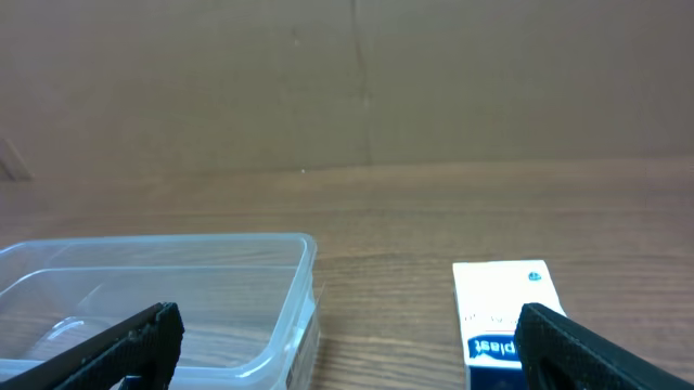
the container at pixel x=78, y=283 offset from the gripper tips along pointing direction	0.226 m
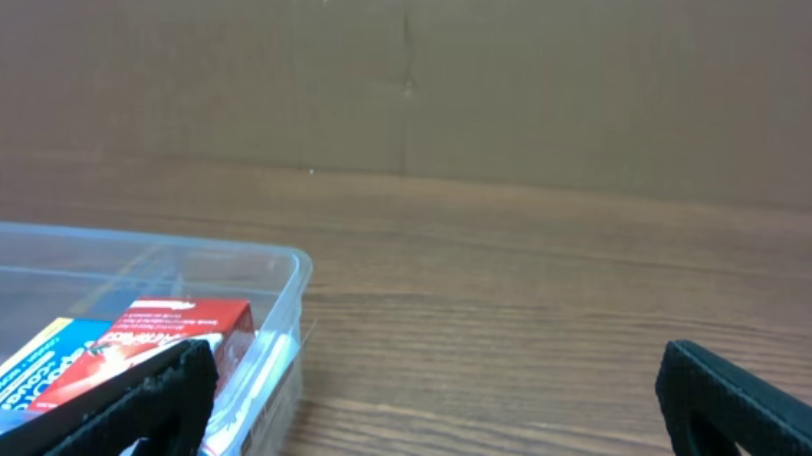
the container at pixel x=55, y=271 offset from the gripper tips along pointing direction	0.185 m
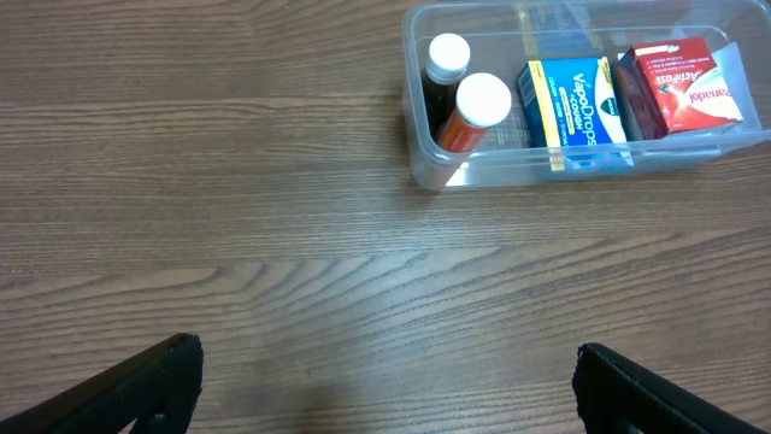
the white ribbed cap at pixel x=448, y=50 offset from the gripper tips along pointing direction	0.225 m
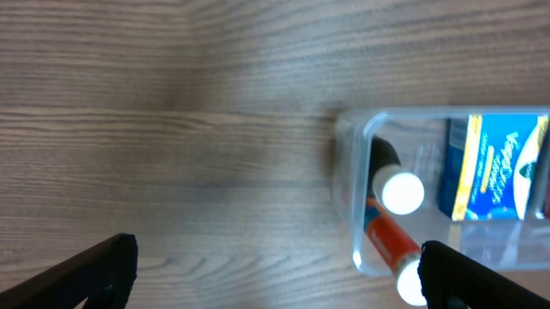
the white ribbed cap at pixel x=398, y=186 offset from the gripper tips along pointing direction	0.095 m
